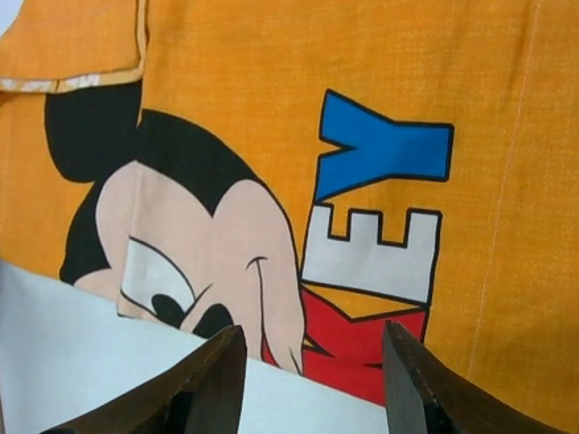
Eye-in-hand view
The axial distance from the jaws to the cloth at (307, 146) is 0.140 m.
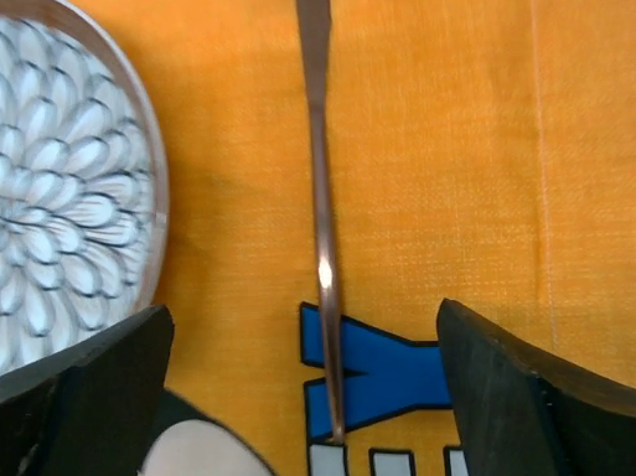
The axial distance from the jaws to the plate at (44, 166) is 0.099 m.
